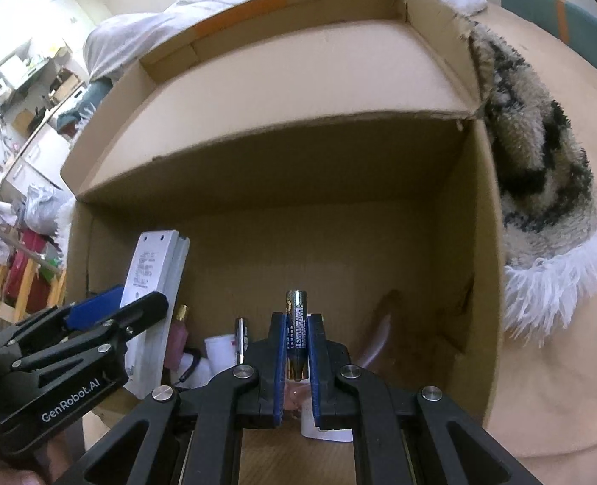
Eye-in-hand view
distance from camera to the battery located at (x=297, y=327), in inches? I'd say 4.2 in.
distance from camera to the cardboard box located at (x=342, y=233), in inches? I'd say 7.5 in.
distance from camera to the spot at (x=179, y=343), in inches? I'd say 7.8 in.
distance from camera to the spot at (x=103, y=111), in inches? I'd say 7.2 in.
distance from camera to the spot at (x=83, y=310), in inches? I'd say 5.1 in.
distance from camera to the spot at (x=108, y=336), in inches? I'd say 3.8 in.
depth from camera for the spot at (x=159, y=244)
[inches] Depth: 6.6 in.
